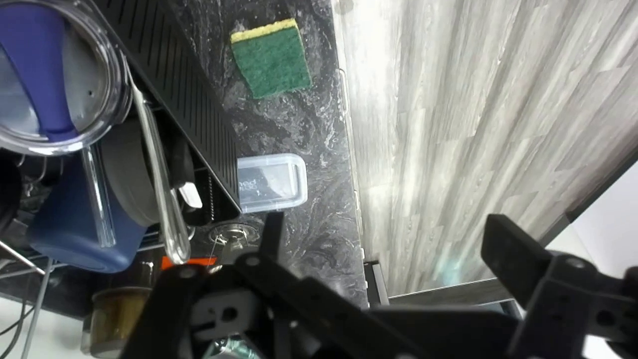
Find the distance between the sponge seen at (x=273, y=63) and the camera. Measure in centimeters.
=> 39.4 cm
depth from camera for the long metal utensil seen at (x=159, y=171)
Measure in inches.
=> 9.0 in
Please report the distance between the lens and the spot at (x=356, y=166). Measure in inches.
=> 87.5 in
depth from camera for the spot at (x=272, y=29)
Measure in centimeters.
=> 36.6 cm
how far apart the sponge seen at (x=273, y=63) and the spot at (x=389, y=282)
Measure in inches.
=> 179.2 in
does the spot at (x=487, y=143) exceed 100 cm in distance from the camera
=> Yes
